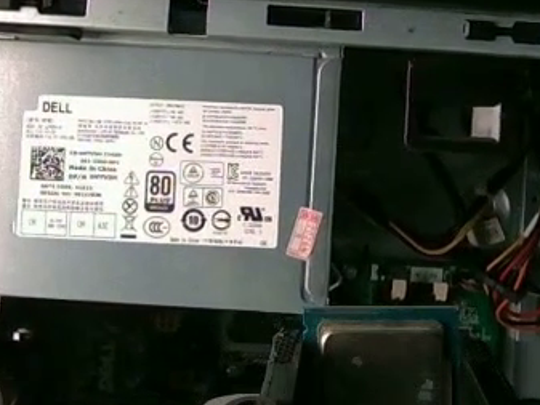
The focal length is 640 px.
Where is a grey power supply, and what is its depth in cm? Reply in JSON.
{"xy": [130, 192], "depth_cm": 18.7}
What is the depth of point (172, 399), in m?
0.323
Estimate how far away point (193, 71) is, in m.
0.188
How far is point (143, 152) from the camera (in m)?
0.188
